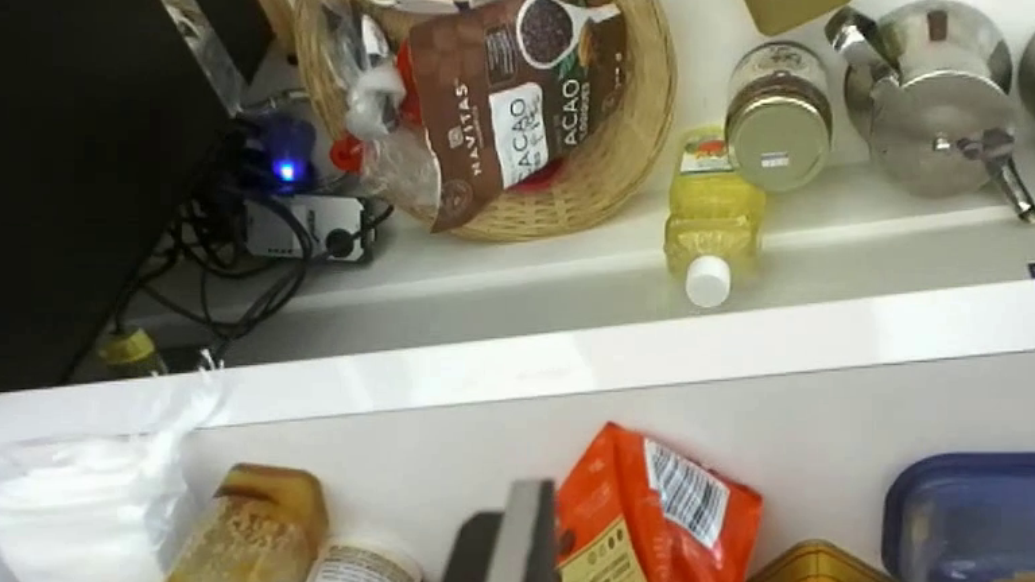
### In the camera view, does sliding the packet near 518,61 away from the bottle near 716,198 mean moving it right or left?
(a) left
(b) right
a

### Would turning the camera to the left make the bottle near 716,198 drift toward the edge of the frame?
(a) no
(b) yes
b

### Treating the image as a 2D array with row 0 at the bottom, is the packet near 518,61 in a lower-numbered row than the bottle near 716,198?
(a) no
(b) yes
a

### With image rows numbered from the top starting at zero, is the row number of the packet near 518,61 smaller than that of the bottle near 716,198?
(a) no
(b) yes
b

